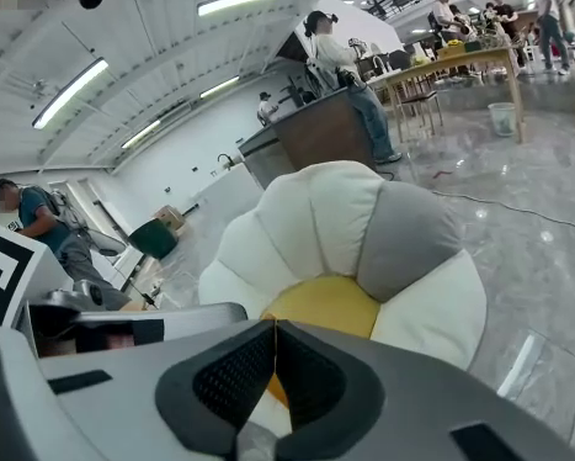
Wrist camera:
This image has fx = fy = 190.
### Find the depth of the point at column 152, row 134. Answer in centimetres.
390.8 cm

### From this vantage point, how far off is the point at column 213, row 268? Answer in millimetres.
701 mm

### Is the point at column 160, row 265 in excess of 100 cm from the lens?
yes

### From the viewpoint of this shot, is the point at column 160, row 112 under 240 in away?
yes

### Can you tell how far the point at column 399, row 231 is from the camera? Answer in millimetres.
419 mm

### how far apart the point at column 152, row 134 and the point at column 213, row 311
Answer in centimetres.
580.1 cm

